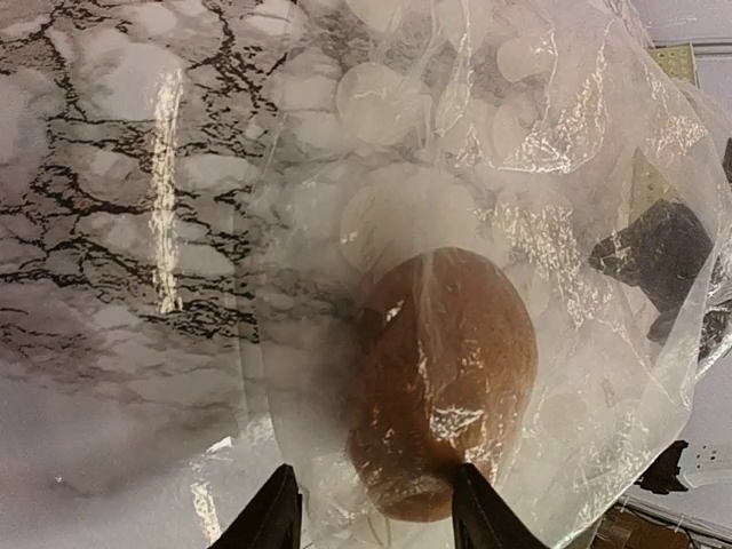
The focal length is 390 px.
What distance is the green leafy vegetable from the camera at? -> There isn't a green leafy vegetable in this view.
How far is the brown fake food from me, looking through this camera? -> Somewhere near 95 mm.
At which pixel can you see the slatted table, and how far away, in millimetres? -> I can't tell, because I don't see any slatted table.
